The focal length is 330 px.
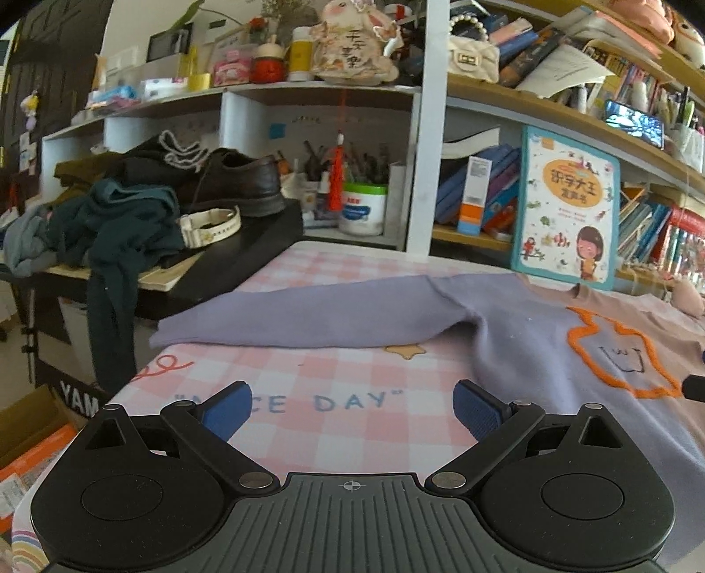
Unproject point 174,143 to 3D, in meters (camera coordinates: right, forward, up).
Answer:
(-0.302, 0.447, 0.270)

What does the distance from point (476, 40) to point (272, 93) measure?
16.99 inches

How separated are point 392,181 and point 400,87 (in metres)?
0.187

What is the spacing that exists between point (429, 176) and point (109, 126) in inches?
32.03

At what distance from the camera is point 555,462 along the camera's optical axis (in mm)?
58

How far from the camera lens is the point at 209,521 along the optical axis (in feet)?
0.147

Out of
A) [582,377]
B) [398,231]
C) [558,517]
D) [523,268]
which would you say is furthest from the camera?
[398,231]

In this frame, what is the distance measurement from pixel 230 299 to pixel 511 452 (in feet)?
0.983

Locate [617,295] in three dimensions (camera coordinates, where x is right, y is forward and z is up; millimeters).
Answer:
(523, 500, 17)

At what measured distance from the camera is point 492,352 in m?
0.248

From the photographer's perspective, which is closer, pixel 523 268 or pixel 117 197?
pixel 117 197

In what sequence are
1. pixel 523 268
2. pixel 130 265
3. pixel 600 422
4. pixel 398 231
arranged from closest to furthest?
pixel 600 422 → pixel 130 265 → pixel 523 268 → pixel 398 231

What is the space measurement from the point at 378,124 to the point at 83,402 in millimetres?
1056

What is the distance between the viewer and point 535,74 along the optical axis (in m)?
0.422

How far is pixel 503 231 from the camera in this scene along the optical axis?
0.575 meters

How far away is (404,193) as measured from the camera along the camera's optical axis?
1.939 ft

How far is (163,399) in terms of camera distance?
0.605 ft

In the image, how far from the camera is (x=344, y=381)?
230mm

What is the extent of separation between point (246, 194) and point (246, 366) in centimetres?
32.4

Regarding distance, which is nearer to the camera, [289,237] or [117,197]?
[117,197]

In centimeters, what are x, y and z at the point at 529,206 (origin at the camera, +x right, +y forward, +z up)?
(31.7, 51.4, 17.4)

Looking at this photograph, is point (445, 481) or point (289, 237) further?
point (289, 237)

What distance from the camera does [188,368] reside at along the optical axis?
218mm
